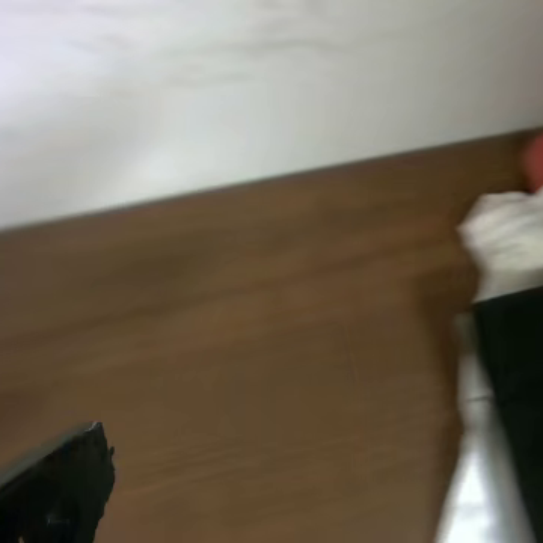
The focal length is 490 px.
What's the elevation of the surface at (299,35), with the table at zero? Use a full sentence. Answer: Relative to the table, the height of the surface at (299,35) is 14.2 cm.
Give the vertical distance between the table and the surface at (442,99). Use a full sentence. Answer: Measured up from the table, the surface at (442,99) is at 5.9 cm.
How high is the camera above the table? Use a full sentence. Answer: The camera is 35.6 cm above the table.
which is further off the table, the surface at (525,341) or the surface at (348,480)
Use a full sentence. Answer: Of the surface at (525,341) and the surface at (348,480), the surface at (525,341) is higher.
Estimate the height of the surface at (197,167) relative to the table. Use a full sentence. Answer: The surface at (197,167) is 3.3 cm above the table.
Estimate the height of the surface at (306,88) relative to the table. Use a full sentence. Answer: Relative to the table, the height of the surface at (306,88) is 9.5 cm.
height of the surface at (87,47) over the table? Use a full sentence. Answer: Measured up from the table, the surface at (87,47) is at 15.9 cm.
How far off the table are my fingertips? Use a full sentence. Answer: To bring its tips level with the table, the hand must descend 25.6 cm.
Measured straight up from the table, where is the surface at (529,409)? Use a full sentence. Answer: Relative to the table, the height of the surface at (529,409) is 4.2 cm.
